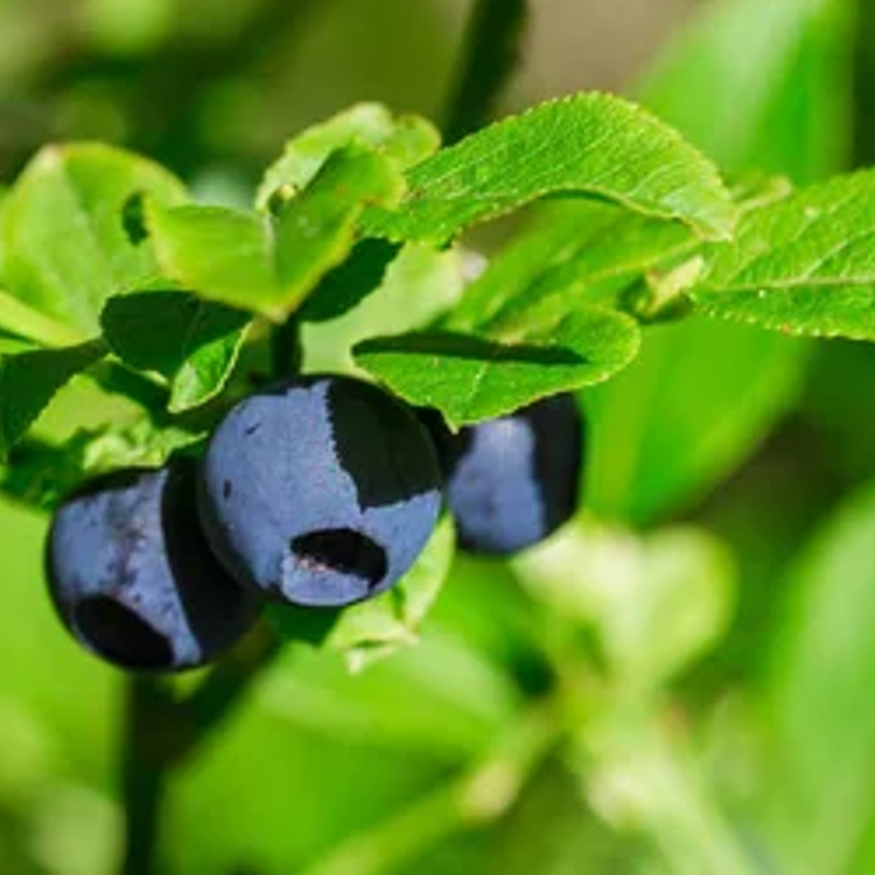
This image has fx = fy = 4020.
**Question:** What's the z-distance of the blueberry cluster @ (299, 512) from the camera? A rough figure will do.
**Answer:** I'd say 14 cm.

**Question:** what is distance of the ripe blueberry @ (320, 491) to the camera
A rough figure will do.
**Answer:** I'd say 14 cm.

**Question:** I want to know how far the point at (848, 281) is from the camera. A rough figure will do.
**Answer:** Depth: 14 cm.

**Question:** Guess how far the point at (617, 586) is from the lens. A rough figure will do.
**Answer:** The depth is 20 cm.

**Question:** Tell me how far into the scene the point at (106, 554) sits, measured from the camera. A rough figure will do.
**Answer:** About 14 cm from the camera.

